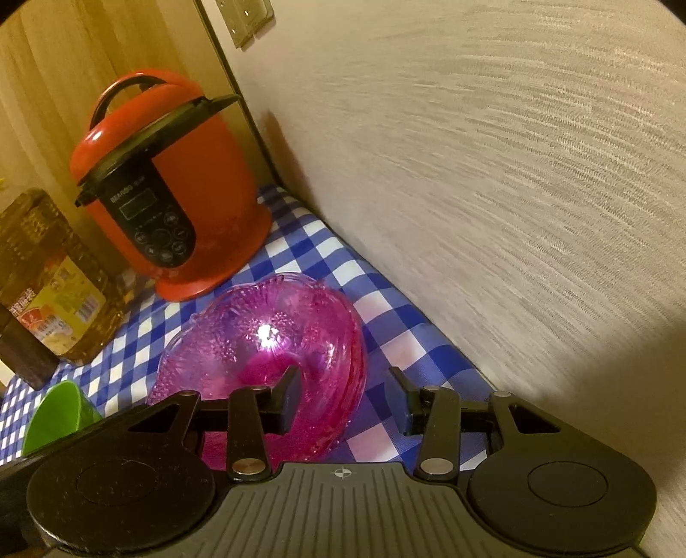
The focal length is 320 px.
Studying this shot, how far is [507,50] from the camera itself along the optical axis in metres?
0.065

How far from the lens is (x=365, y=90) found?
0.151 m

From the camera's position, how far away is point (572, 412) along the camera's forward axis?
126 mm

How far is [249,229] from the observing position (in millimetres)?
390

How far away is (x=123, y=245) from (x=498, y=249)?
37.7cm

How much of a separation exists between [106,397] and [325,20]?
0.442 metres

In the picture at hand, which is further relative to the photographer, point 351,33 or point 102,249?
point 102,249

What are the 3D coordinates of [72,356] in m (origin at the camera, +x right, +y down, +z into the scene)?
(-0.405, 0.091, 0.350)

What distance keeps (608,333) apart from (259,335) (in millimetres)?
250

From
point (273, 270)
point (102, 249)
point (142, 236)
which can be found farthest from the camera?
point (102, 249)

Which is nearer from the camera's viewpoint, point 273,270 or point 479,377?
point 479,377

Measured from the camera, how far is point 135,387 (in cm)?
30.5

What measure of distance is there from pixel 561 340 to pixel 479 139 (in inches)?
3.61

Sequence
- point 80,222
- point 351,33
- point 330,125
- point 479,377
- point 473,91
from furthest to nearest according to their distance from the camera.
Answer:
1. point 80,222
2. point 330,125
3. point 479,377
4. point 351,33
5. point 473,91

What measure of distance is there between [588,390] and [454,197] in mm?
112

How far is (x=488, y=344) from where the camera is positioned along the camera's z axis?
0.609 ft

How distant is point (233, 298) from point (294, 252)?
121 millimetres

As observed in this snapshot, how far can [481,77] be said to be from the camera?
0.082 m

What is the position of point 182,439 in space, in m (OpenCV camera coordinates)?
(-0.037, 0.033, 0.062)

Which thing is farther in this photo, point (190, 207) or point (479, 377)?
point (190, 207)

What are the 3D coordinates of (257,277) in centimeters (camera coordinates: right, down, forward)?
(-9.7, -2.2, 36.5)

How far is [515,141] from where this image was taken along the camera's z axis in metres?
0.088

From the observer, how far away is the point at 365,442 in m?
0.200
